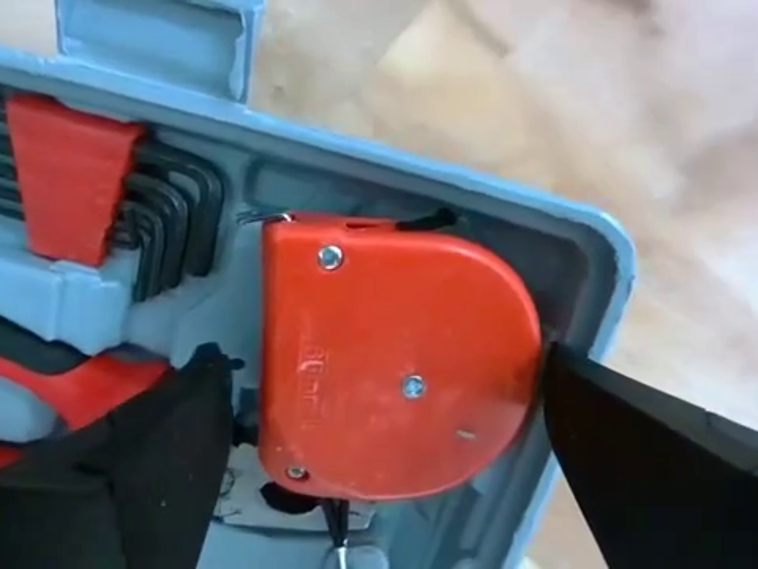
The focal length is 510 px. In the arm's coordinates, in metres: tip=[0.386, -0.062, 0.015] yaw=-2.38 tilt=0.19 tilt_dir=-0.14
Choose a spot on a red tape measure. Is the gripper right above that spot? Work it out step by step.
Red tape measure: pixel (394, 364)
Spot straight below the gripper: (396, 372)
Error right in the picture ≈ 0.001 m
Error up in the picture ≈ 0.006 m
Picture right, in the arm's axes = (cos(yaw), sin(yaw)) = (cos(-2.38), sin(-2.38)) = (-0.724, -0.690)
Picture up, in the arm's axes = (-sin(yaw), cos(yaw)) = (0.690, -0.724)
Move = error right · picture right + error up · picture up = 0.001 · (-0.724, -0.690) + 0.006 · (0.690, -0.724) = (0.003, -0.005) m
New position = tip + move = (0.386, -0.062) + (0.003, -0.005) = (0.389, -0.067) m
Distance to move = √(0.003² + (-0.005)²) = 0.006 m
Lined up (within 0.02 m)? 0.006 < 0.02, so yes
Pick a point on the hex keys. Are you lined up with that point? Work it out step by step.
Hex keys: pixel (142, 199)
Spot straight below the gripper: (396, 372)
Error right in the picture ≈ -0.054 m
Error up in the picture ≈ 0.036 m
Picture right, in the arm's axes = (cos(yaw), sin(yaw)) = (cos(-2.38), sin(-2.38)) = (-0.724, -0.690)
Picture up, in the arm's axes = (-sin(yaw), cos(yaw)) = (0.690, -0.724)
Move = error right · picture right + error up · picture up = -0.054 · (-0.724, -0.690) + 0.036 · (0.690, -0.724) = (0.064, 0.011) m
New position = tip + move = (0.386, -0.062) + (0.064, 0.011) = (0.450, -0.051) m
Distance to move = √(0.064² + 0.011²) = 0.065 m
Lined up (within 0.02 m)? 0.065 ≥ 0.02, so no
